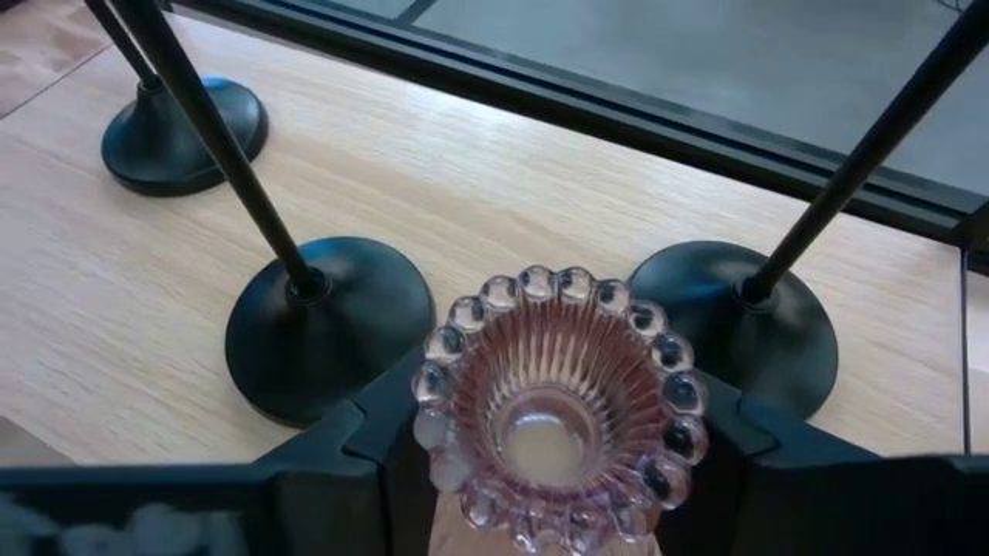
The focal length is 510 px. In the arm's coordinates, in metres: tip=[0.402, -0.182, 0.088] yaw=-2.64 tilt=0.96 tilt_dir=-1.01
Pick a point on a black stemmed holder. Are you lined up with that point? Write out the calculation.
Black stemmed holder: pixel (331, 317)
Going straight down, the gripper lands at: (541, 361)
Gap right in the image ≈ -0.062 m
Gap up in the image ≈ 0.028 m
Image right, in the arm's axes = (cos(yaw), sin(yaw)) = (cos(-2.64), sin(-2.64)) = (-0.877, -0.481)
Image up, in the arm's axes = (-sin(yaw), cos(yaw)) = (0.481, -0.877)
Move = gap right × image right + gap up × image up = -0.062 × (-0.877, -0.481) + 0.028 × (0.481, -0.877) = (0.068, 0.005) m
Goal = tip + move = (0.402, -0.182) + (0.068, 0.005) = (0.470, -0.177) m
Length of the move = √(0.068² + 0.005²) = 0.068 m
Lined up (within 0.02 m)? 0.068 ≥ 0.02, so no
